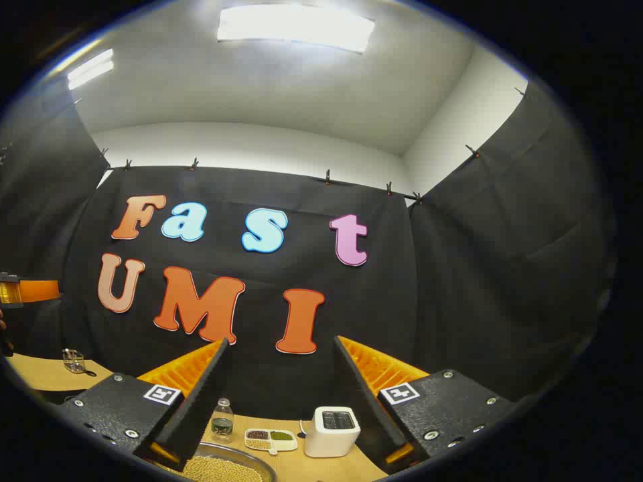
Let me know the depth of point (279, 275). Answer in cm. 90.2 cm
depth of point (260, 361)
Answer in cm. 71.0 cm
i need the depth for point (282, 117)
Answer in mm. 2232 mm
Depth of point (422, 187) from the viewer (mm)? 2219 mm
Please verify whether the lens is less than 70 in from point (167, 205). yep
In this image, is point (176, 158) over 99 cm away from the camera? yep
